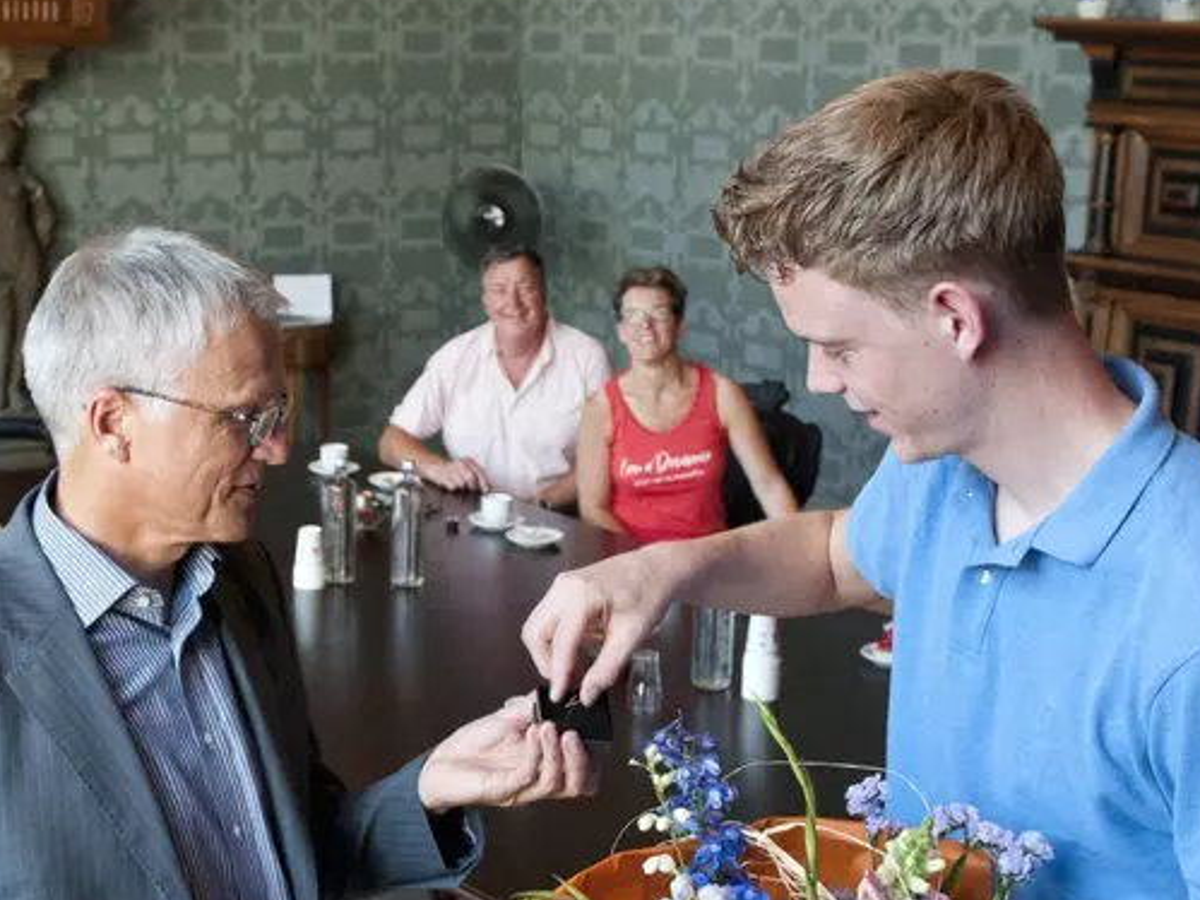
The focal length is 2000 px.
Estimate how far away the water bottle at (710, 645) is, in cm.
377.1
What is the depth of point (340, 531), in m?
4.625
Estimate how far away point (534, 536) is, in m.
4.922
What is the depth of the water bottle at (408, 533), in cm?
454.3
